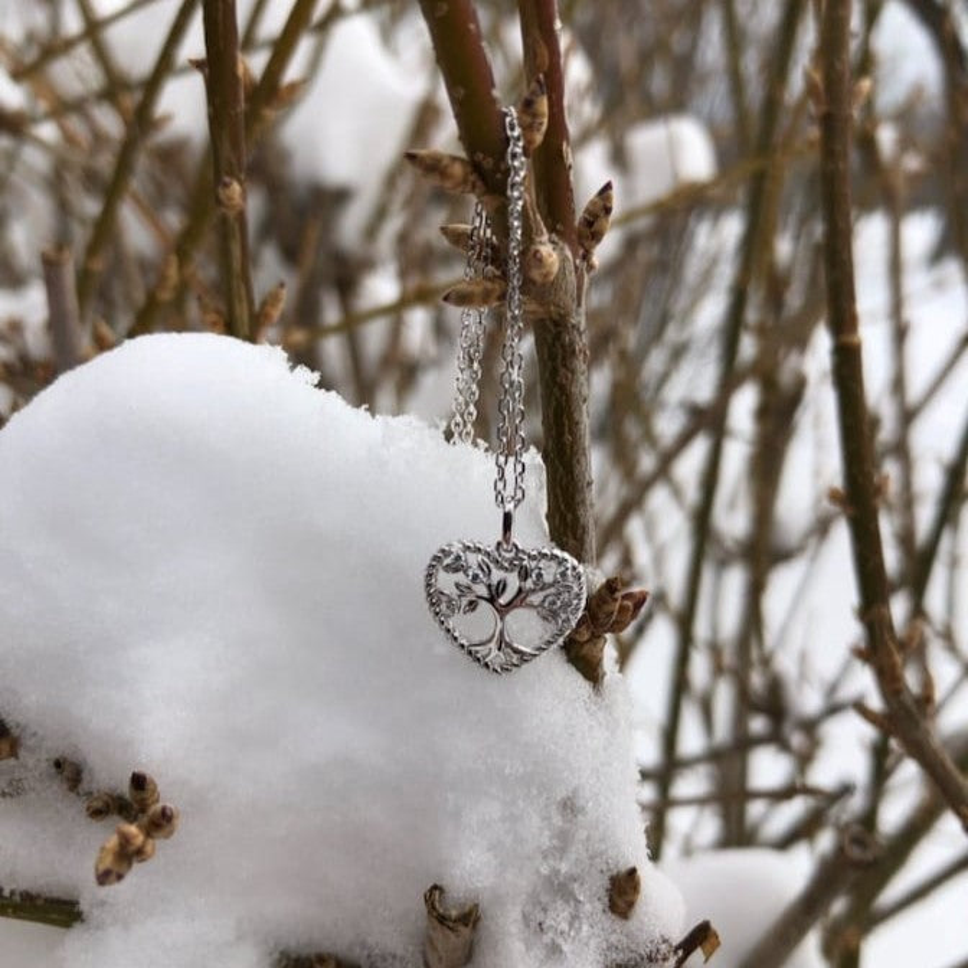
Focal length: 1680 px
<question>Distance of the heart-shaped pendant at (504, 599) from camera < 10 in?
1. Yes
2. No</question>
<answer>1</answer>
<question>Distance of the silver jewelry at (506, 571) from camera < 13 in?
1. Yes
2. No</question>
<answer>1</answer>
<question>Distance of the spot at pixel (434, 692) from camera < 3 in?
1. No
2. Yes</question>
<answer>1</answer>
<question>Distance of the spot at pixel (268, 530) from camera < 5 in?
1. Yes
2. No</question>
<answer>2</answer>
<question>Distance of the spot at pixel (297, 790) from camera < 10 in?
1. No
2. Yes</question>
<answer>2</answer>
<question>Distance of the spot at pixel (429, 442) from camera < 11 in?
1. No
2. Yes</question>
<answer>2</answer>
